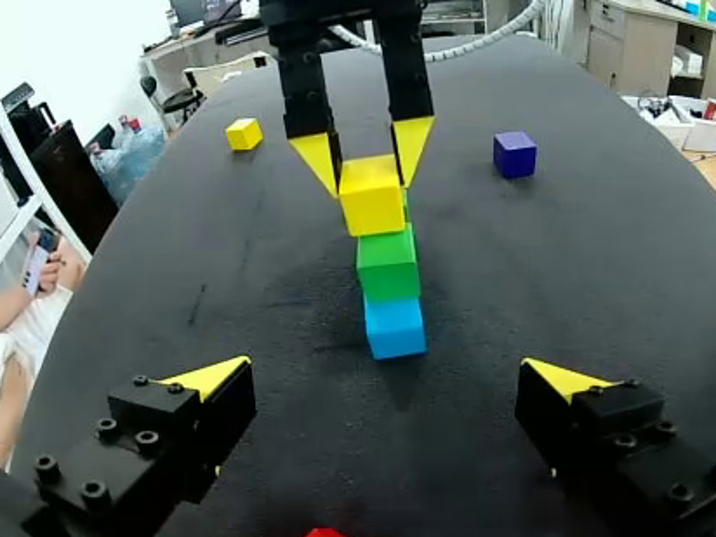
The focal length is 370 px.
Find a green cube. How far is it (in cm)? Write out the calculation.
Location: (388, 273)
Edge pixels: (383, 235), (391, 299)
Apparent size = sqrt((391 - 383)**2 + (299 - 235)**2) = 64 px
Physical size ~ 3.4 cm
Depth = focal length * physical size / apparent size = 370 * 3.4 / 64 = 19.7 cm
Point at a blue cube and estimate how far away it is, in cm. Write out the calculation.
Location: (395, 325)
Edge pixels: (366, 330), (423, 322)
Apparent size = sqrt((423 - 366)**2 + (330 - 322)**2) = 58 px
Physical size ~ 3.0 cm
Depth = focal length * physical size / apparent size = 370 * 3.0 / 58 = 19.1 cm
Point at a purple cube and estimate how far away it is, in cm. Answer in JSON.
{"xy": [515, 152], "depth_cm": 29.7}
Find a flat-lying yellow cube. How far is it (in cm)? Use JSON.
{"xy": [245, 134], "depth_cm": 41.6}
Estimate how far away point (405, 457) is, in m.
0.161
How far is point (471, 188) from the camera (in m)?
0.311
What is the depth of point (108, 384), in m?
0.203
